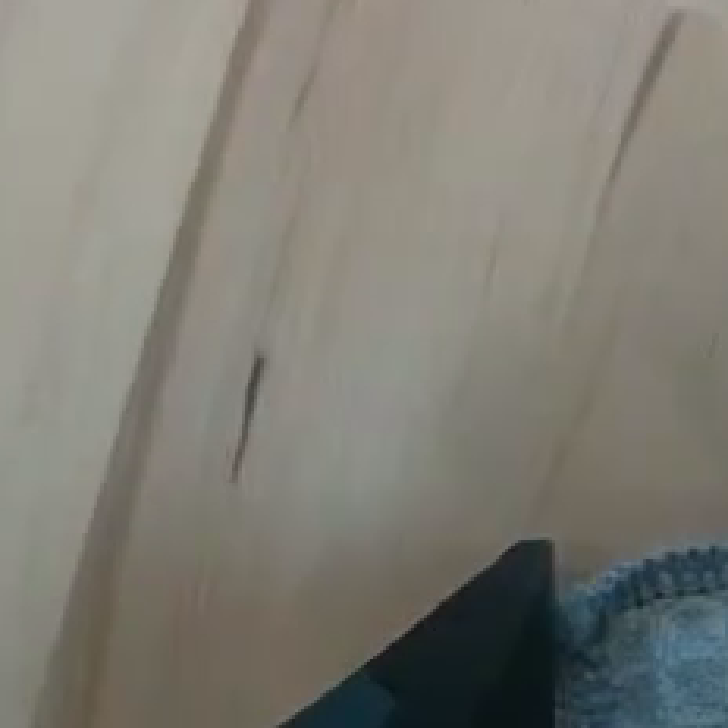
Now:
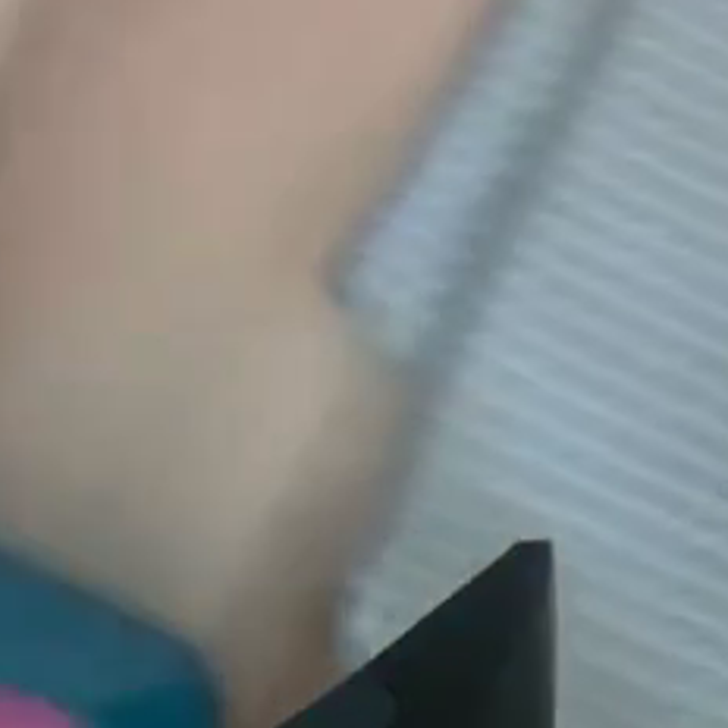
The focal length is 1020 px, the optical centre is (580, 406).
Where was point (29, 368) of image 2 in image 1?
out of view
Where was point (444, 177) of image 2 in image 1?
out of view
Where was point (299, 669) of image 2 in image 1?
out of view
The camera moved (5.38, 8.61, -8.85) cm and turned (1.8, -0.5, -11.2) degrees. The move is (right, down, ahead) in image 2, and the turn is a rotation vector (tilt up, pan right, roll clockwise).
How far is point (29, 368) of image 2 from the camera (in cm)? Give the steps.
In image 1: out of view, so can't triangulate
Estimated depth ≈ 19.1 cm
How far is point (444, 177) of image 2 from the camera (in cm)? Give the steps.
In image 1: out of view, so can't triangulate
Estimated depth ≈ 19.5 cm
